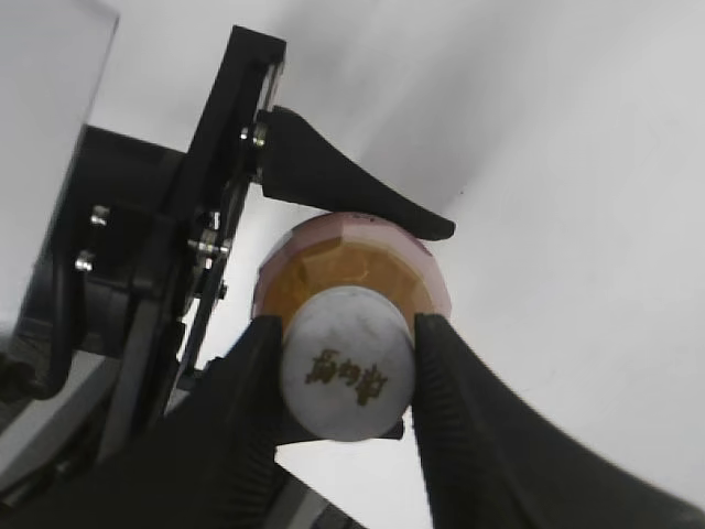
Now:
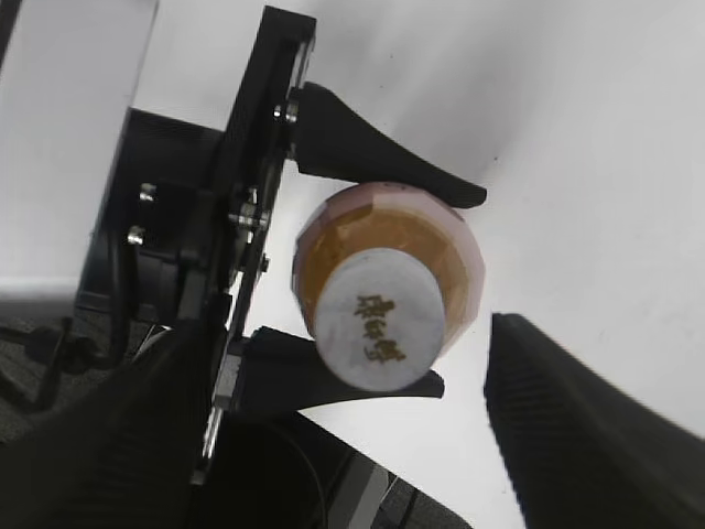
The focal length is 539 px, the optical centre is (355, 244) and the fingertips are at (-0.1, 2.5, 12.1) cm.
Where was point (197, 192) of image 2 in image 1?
[154, 217]
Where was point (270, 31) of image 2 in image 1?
[237, 52]
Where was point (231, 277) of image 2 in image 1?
[187, 304]
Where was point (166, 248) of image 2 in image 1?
[118, 276]
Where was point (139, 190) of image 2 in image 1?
[91, 212]
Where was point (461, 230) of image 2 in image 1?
[429, 267]
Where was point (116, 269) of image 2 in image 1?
[60, 296]
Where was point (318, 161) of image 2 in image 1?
[285, 187]
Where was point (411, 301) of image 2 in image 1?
[382, 346]
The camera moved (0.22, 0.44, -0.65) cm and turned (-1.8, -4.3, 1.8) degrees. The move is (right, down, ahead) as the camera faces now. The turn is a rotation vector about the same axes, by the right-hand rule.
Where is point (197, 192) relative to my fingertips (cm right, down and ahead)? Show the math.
Match in image 1: (154, 217)
Lens distortion: small
Without the rotation = (154, 217) rotated by (1.8, 4.3, -1.8) degrees = (198, 206)
Shift in y = 206 - 192 = 14 px
Pixels from centre = 206 - 244 = -38 px
Depth = (focal length * move down - pixels from centre * move ahead) / shift = (539 * 0.44 - (-38) * (-0.65)) / 14 = (237.16 - 24.7) / 14 = 212.46 / 14 = 15.2 cm
Right of the camera = (x - centre x) * depth / focal length = (197 - 355) * 15.2 / 539 = -4.5 cm
Down from the camera = (y - centre y) * depth / focal length = (192 - 244) * 15.2 / 539 = -1.5 cm
Offset = (right, down, depth) - fingertips = (-4.5, -1.5, 15.2) - (-0.1, 2.5, 12.1) = (-4.4, -4.0, 3.1) cm
Between the fingers? no
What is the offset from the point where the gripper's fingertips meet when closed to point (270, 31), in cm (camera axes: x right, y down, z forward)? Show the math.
Match in image 1: (237, 52)
Lens distortion: small
Without the rotation = (237, 52) rotated by (1.8, 4.3, -1.8) degrees = (271, 39)
Shift in y = 39 - 31 = 8 px, too small to triangulate
Depth by eye: about 18.5 cm
Right of the camera = (x - centre x) * depth / focal length = (270 - 355) * 18.5 / 539 = -2.9 cm
Down from the camera = (y - centre y) * depth / focal length = (31 - 244) * 18.5 / 539 = -7.3 cm
Offset = (right, down, depth) - fingertips = (-2.9, -7.3, 18.5) - (-0.1, 2.5, 12.1) = (-2.8, -9.8, 6.4) cm
Between the fingers? no
